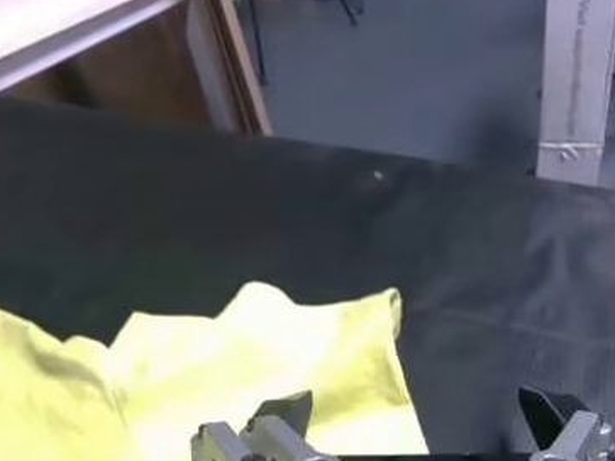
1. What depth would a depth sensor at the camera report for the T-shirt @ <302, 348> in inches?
10.8
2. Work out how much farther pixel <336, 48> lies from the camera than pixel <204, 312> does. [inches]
98.0
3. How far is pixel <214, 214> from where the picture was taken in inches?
15.4
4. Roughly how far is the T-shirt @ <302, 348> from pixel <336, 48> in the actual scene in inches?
106.6
